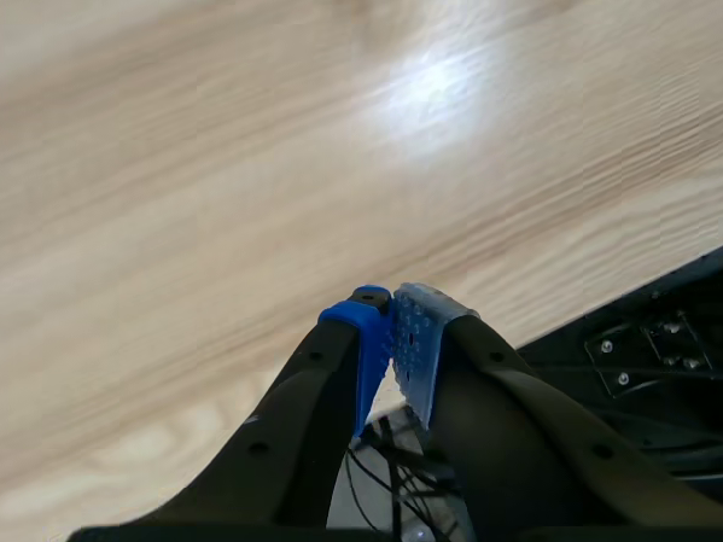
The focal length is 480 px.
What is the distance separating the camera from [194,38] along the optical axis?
211mm

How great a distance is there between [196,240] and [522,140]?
0.14m

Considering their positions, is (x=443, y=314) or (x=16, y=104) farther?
(x=16, y=104)

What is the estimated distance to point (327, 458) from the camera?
0.273 ft

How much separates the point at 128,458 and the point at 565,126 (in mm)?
228

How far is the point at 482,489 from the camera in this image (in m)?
0.08

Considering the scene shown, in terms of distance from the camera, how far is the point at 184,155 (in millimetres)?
203

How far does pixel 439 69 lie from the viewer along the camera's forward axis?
209mm

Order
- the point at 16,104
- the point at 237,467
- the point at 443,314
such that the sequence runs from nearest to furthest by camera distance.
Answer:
the point at 237,467 → the point at 443,314 → the point at 16,104

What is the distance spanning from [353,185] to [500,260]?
0.07m

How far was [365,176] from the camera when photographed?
202 millimetres

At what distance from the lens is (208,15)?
0.696 feet

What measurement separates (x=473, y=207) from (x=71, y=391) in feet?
0.60

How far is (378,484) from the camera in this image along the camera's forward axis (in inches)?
31.59

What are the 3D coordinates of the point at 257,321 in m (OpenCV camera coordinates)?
(-0.043, 0.021, 0.194)

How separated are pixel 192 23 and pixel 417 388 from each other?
0.635ft

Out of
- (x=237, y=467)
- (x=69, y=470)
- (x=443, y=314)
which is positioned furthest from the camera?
(x=69, y=470)

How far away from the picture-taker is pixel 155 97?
0.679 feet

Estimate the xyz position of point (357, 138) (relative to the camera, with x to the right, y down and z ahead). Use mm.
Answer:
(-2, -57, 205)

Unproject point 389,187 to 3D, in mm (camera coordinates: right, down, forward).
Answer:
(12, -35, 202)

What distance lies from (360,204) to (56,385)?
14.6 cm

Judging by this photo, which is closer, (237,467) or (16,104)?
(237,467)
